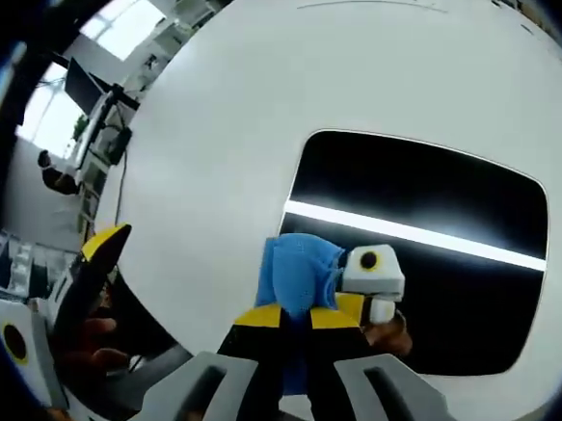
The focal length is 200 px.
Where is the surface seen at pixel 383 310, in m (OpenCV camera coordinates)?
(0.062, 0.061, 0.102)

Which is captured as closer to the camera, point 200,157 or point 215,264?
point 215,264

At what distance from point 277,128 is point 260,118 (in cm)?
2.7

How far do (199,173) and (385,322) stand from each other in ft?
0.71

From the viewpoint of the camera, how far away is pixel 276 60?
8.39 inches

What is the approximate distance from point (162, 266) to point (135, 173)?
20.6 centimetres

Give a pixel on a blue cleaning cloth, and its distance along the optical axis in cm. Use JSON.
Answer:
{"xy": [298, 273], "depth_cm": 10.2}

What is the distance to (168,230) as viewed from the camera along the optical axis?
21.0cm

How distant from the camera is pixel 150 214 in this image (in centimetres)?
23.7

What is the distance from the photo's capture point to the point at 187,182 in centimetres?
21.4

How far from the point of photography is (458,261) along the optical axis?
8.9 cm

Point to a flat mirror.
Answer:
(428, 220)

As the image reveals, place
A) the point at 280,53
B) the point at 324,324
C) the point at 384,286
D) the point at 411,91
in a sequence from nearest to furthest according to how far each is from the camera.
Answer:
the point at 324,324 < the point at 384,286 < the point at 411,91 < the point at 280,53

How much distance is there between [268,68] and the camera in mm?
213

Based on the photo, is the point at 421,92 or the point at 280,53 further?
the point at 280,53

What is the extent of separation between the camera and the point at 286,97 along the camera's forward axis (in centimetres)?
18.4

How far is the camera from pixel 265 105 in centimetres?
19.3

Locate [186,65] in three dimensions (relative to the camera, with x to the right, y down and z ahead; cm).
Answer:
(-23.1, -35.2, 35.9)

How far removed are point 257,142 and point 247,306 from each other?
146 mm
